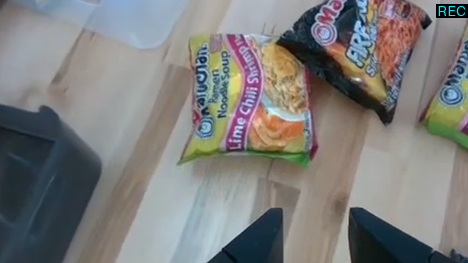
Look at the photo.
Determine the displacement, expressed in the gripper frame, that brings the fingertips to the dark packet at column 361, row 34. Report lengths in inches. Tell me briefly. Move 2.3 inches to the right, 2.3 inches up and 8.8 inches forward.
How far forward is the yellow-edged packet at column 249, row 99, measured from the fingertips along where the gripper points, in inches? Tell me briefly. The yellow-edged packet at column 249, row 99: 7.5 inches.
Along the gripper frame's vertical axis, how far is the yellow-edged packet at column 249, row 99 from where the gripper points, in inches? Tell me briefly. Around 0.3 inches up, I think.
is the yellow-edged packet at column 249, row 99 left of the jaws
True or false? True
